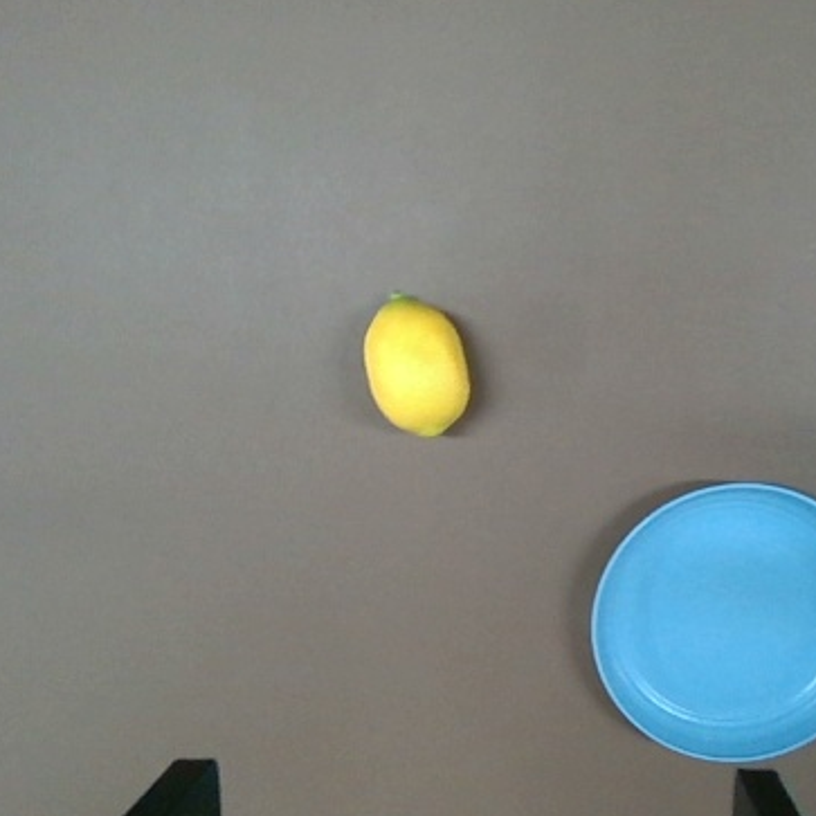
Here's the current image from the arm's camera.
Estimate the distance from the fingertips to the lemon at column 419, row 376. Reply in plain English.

39.3cm from the fingertips.

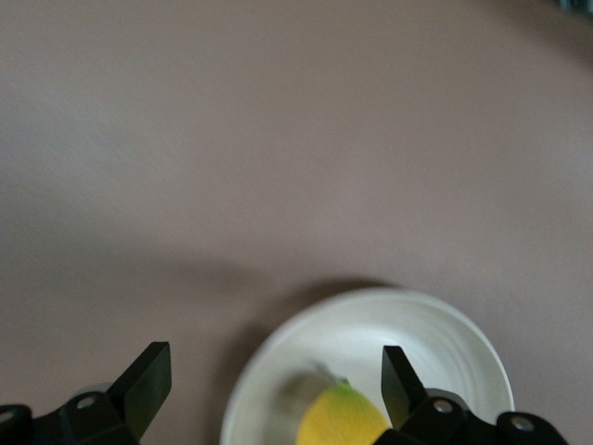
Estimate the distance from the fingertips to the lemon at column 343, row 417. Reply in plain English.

7.7cm from the fingertips.

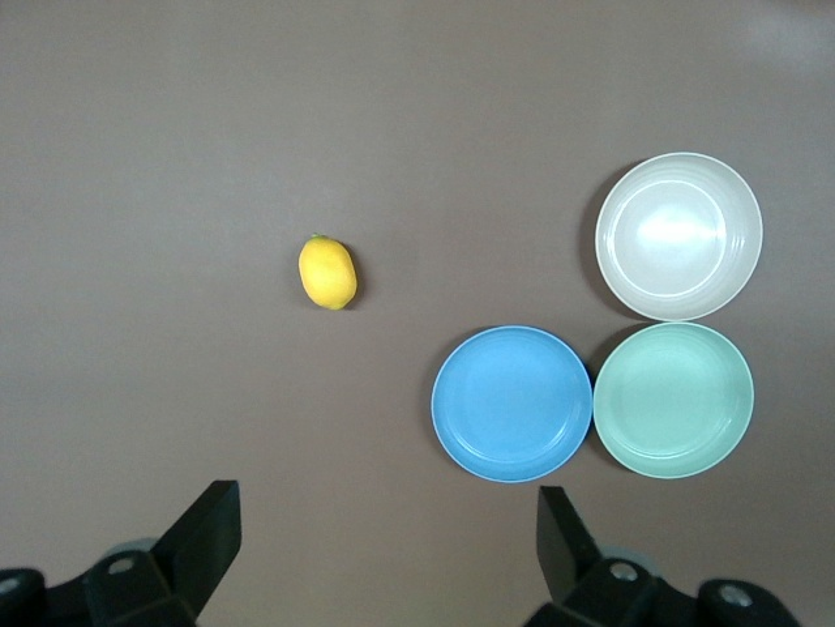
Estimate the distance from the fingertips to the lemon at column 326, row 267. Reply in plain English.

43.9cm from the fingertips.

